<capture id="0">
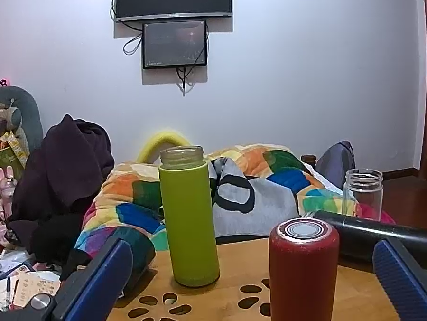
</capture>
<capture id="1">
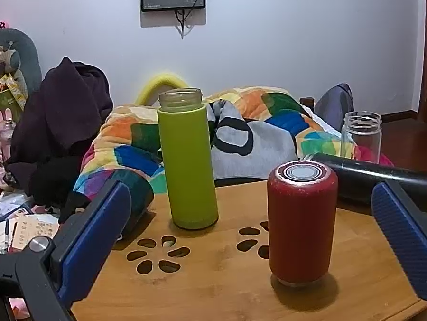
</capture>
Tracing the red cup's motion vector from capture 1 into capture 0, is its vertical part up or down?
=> down
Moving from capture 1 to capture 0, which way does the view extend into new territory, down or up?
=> up
